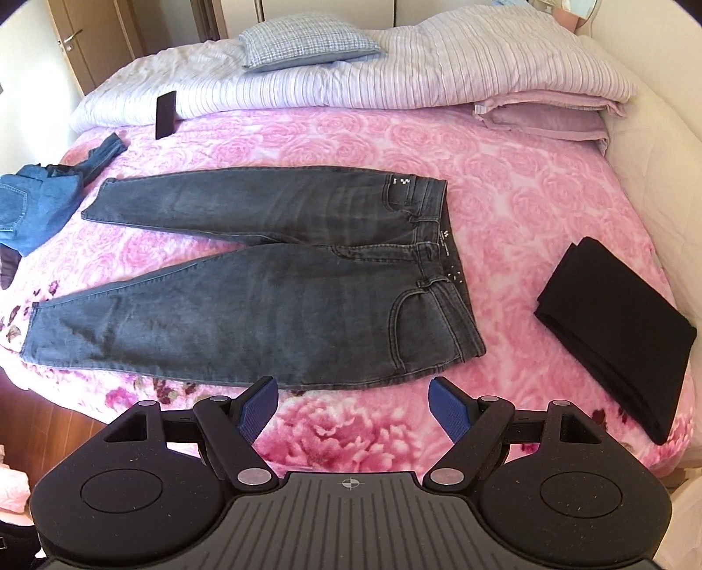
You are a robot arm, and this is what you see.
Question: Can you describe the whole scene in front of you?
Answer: I'm looking at a bed covered with a pink floral sheet, with a pair of dark jeans spread out across the middle. A folded black item lies to the right, some blue denim is at the left edge, and a dark phone-like object rests near a striped duvet at the back. My two gripper fingers are visible at the bottom of the view.

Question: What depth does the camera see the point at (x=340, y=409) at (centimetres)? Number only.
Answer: 43.3

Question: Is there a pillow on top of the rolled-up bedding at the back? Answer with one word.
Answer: Yes

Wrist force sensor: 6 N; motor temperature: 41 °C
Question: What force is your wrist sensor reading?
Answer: My wrist force sensor reads 6 N.

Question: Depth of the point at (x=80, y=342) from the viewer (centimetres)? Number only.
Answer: 48.2

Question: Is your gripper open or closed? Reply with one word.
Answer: Open

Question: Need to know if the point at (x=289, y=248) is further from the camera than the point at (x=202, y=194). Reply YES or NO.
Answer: NO.

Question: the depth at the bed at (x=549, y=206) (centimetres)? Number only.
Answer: 60.2

